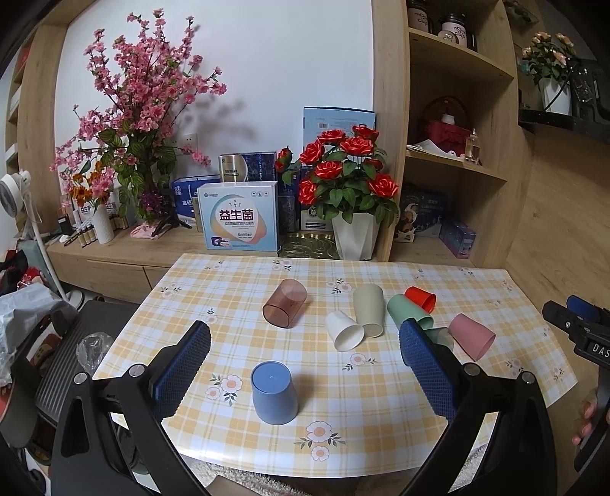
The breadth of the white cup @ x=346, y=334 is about 5.6 centimeters.
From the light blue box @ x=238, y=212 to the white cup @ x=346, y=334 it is 54.2 centimeters.
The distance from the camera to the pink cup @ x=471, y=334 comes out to 38.2 centimeters.
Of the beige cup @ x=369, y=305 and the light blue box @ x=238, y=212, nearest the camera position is the beige cup.
